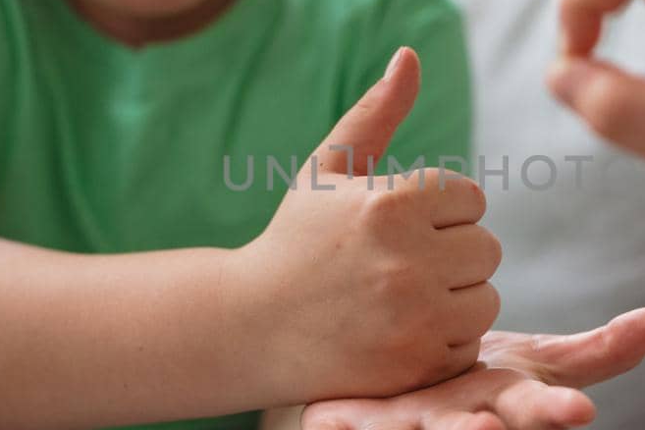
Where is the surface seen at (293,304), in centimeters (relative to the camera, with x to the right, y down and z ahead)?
(-1, 3, 45)

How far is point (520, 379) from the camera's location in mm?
423

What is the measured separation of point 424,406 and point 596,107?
0.11 m

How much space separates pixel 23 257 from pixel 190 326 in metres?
0.09

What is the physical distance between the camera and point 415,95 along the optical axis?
0.43 meters

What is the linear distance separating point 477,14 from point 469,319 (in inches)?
28.1

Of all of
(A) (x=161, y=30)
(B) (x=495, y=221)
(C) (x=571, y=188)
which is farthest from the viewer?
(C) (x=571, y=188)

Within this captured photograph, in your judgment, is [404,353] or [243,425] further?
[243,425]

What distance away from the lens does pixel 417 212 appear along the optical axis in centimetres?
43

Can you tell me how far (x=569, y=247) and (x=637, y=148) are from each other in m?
0.36

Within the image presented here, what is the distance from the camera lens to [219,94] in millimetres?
608

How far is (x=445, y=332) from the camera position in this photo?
44 centimetres

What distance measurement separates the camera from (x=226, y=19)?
63 cm

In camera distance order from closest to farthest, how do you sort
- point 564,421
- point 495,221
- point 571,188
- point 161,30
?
1. point 564,421
2. point 495,221
3. point 161,30
4. point 571,188

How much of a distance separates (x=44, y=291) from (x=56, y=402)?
4 centimetres

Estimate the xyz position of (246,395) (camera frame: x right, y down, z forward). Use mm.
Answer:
(-25, 61, 481)

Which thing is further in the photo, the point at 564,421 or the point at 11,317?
the point at 11,317

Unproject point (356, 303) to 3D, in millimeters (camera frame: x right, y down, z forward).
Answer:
(11, 28, 437)

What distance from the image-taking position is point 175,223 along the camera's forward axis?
571 millimetres

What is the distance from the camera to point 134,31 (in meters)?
0.61

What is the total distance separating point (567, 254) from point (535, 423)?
419mm

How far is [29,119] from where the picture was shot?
0.62 m

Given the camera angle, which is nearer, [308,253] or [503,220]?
[308,253]
